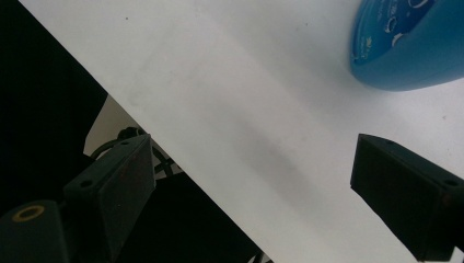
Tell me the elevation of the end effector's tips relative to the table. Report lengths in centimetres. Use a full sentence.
The fingertips are 7.2 cm off the table.
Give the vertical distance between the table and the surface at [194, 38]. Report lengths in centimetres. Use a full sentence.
Relative to the table, the height of the surface at [194, 38] is 0.0 cm.
